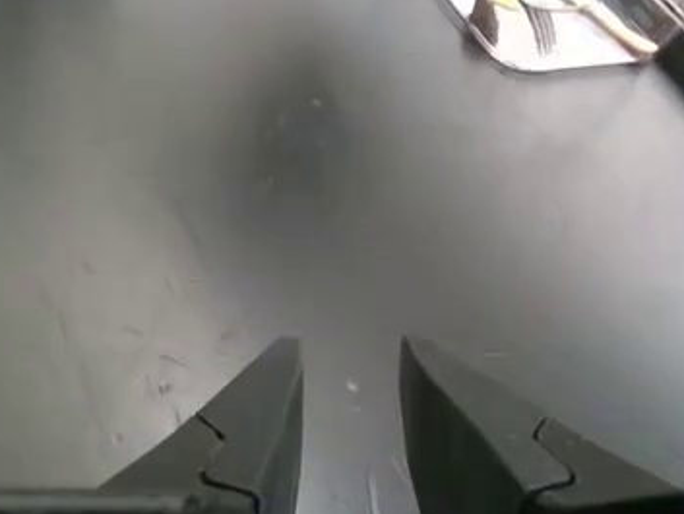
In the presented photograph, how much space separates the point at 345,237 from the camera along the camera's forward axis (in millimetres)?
266

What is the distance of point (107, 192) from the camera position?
241mm

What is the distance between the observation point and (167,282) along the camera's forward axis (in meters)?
0.227

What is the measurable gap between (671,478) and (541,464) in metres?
0.222

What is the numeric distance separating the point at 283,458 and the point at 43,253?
175 mm

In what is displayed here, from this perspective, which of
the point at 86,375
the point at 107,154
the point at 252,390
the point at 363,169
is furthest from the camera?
the point at 363,169

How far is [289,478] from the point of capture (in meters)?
0.085

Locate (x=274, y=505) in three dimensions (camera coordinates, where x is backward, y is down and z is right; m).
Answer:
(-0.070, 0.028, -0.008)

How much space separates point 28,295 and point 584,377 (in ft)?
0.712

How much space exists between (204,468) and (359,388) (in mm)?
170

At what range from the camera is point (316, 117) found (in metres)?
0.304

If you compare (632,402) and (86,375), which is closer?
(86,375)

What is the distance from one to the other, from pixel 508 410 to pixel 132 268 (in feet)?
0.580

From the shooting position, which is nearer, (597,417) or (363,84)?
(597,417)

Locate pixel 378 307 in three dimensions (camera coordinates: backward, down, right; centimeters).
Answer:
(-25.1, 2.0, 1.4)

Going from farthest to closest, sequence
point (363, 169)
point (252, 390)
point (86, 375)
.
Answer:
1. point (363, 169)
2. point (86, 375)
3. point (252, 390)

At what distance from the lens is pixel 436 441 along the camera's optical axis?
0.284ft

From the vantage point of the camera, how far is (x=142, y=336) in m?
0.212

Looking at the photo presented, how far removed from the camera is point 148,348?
0.691 feet

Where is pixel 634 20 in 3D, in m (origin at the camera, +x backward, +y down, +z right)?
(-0.439, -0.160, 0.196)

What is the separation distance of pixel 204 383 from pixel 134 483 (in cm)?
15.5

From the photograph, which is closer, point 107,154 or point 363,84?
point 107,154

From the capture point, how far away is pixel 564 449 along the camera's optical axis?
0.226 feet
